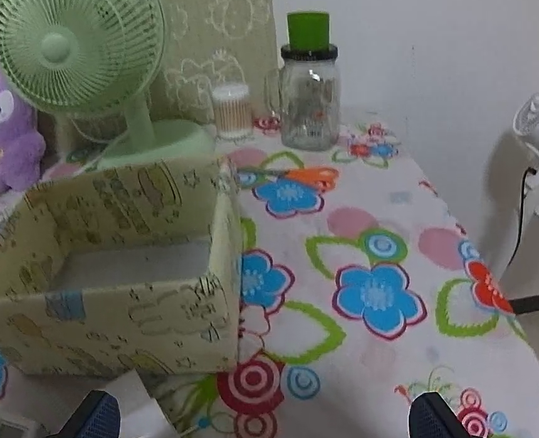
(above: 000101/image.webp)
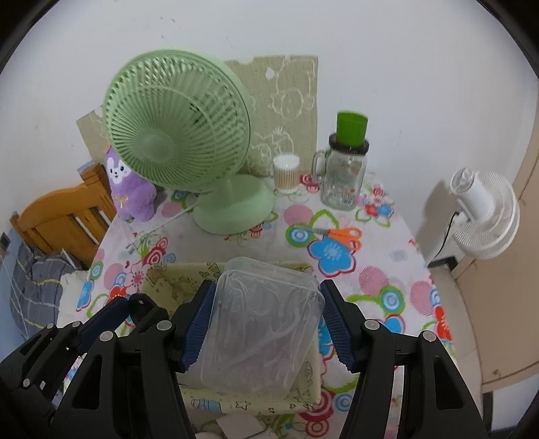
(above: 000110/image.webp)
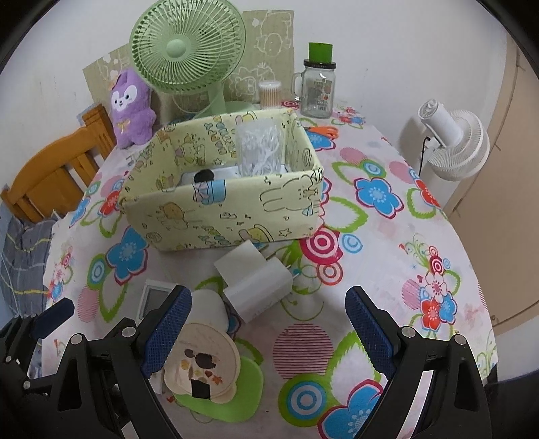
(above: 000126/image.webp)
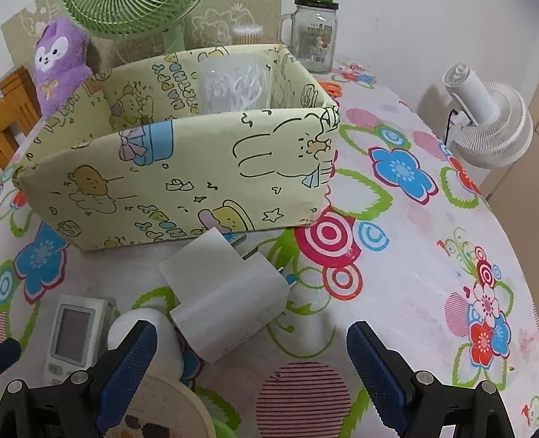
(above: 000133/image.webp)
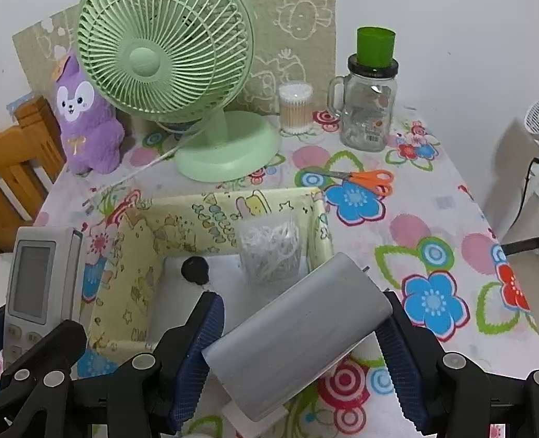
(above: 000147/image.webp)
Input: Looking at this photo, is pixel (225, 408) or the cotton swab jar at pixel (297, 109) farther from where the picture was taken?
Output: I'd go with the cotton swab jar at pixel (297, 109).
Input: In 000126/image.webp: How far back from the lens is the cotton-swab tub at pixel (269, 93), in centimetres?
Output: 42.1 centimeters from the camera.
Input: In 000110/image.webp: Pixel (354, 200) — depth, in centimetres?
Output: 36.9 centimeters.
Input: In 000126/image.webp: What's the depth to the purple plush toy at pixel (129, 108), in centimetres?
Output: Roughly 35.7 centimeters from the viewpoint.
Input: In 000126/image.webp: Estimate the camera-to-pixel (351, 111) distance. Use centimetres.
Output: Close to 46.1 centimeters.
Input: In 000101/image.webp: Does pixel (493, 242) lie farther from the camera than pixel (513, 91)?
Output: yes
